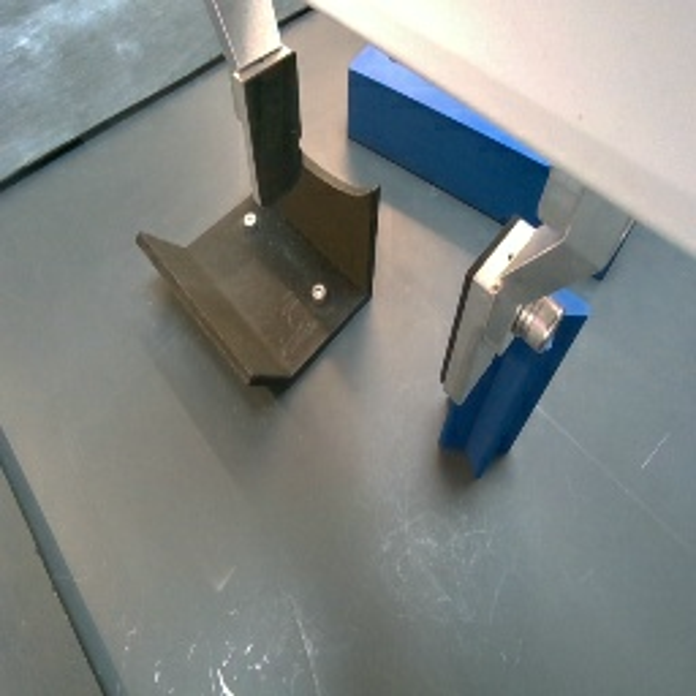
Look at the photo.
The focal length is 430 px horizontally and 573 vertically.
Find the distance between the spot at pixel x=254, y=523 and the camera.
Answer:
~23.5 centimetres.
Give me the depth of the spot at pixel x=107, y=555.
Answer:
~22.7 centimetres.
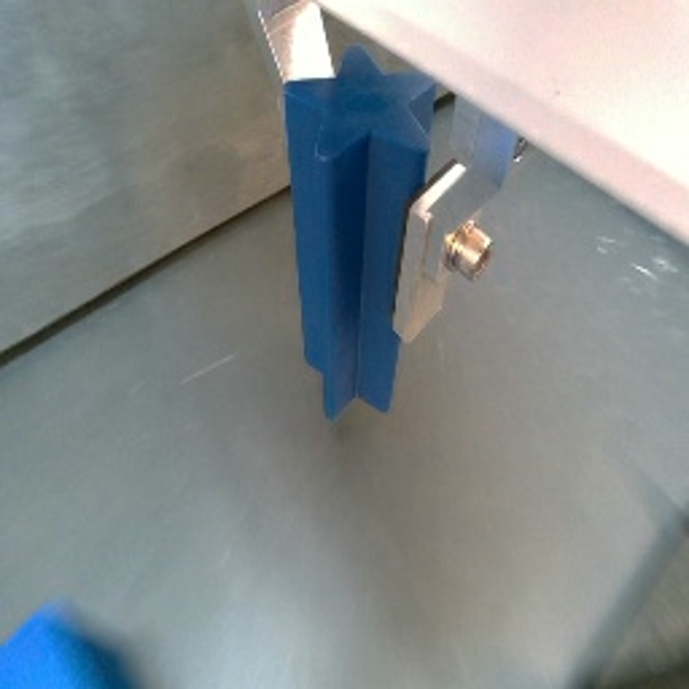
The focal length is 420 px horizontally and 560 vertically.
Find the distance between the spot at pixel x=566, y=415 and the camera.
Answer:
~21.0 centimetres.
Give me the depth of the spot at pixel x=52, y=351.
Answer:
~23.0 centimetres.
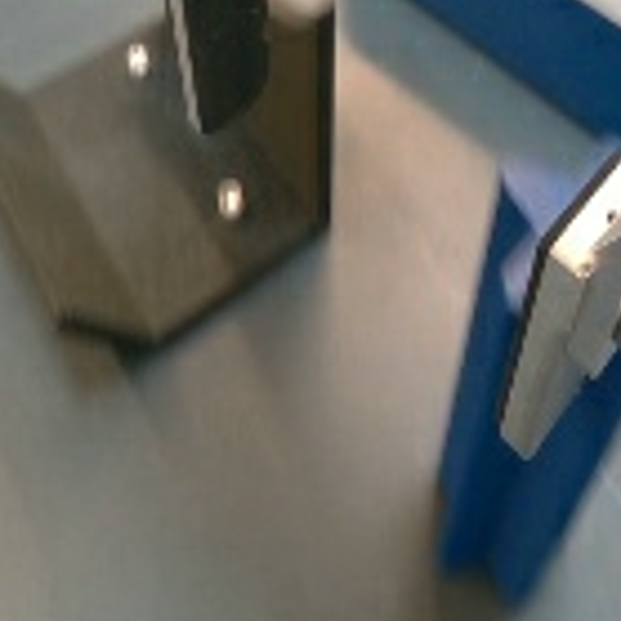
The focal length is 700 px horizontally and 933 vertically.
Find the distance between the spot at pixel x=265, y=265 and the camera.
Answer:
~26.0 centimetres.
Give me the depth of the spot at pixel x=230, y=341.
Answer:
~25.0 centimetres.
